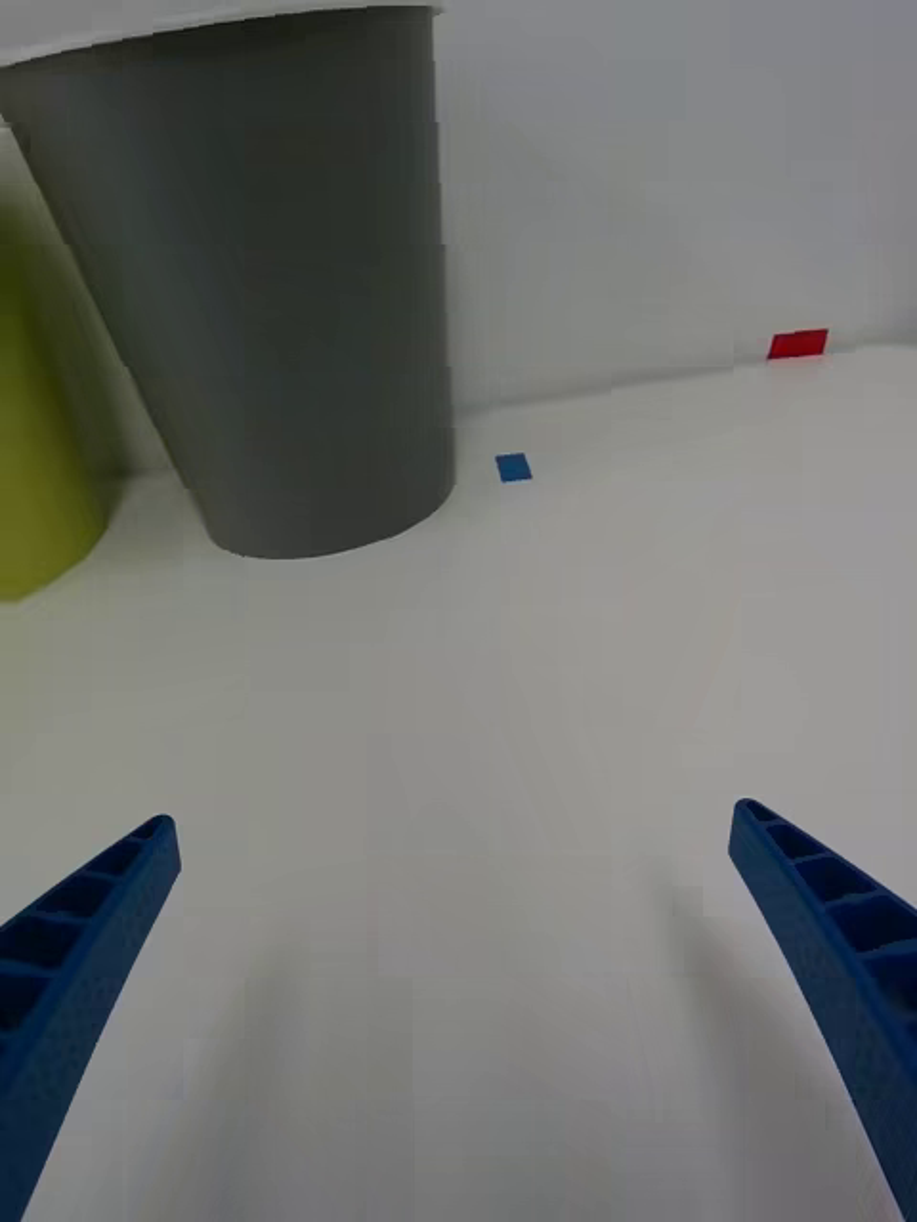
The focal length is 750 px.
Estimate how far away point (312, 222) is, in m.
0.31
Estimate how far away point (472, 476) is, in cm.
46.4
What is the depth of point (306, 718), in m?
0.30
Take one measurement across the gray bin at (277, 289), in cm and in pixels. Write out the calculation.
Real span ≈ 16.9 cm
Edge pixels: (86, 286), (443, 271)
Span in the image = √((443 - 86)² + (286 - 271)²) = 357 px
